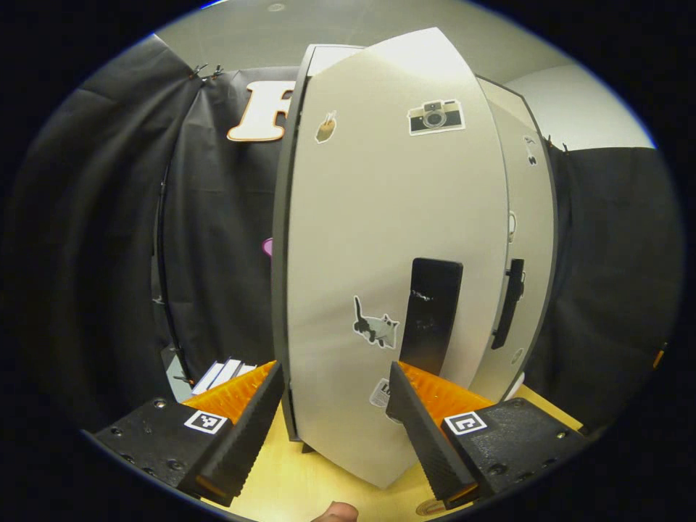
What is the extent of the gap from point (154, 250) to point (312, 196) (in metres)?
0.576

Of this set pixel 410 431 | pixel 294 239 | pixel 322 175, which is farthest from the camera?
pixel 294 239

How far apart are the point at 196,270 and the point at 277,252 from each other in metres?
0.448

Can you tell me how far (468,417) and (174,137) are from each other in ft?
2.768

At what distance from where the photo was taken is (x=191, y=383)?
56.7 centimetres

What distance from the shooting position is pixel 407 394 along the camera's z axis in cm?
10.2

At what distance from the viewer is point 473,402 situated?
8.0 centimetres

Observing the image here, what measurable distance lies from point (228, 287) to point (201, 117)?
0.649m

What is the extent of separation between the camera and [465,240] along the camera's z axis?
0.450 ft

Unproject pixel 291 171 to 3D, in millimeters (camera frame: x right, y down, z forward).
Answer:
(-74, -135, 280)

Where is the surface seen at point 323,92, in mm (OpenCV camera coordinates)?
(-30, -261, 235)

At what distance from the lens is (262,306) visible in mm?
649

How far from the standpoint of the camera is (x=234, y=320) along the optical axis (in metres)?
0.632

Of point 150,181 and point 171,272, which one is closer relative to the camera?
point 150,181

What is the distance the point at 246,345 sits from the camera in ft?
2.136

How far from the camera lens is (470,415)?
0.065 m

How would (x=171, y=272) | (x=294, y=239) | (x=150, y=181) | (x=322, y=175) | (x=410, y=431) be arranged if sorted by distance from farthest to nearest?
(x=171, y=272) → (x=150, y=181) → (x=294, y=239) → (x=322, y=175) → (x=410, y=431)

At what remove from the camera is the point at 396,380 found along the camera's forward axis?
0.124m

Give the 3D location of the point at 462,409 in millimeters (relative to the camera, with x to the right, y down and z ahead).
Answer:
(54, 77, 76)

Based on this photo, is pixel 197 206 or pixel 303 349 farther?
pixel 197 206

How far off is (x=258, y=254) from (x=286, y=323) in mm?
380

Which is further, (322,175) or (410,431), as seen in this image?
(322,175)

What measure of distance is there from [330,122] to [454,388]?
0.996 feet
